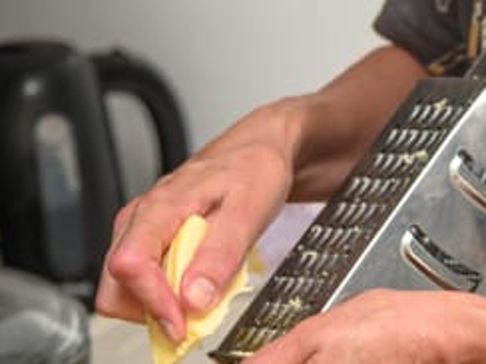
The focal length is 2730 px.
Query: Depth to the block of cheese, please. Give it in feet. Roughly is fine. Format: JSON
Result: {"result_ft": 4}
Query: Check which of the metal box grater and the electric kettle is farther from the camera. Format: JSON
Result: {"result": "electric kettle"}
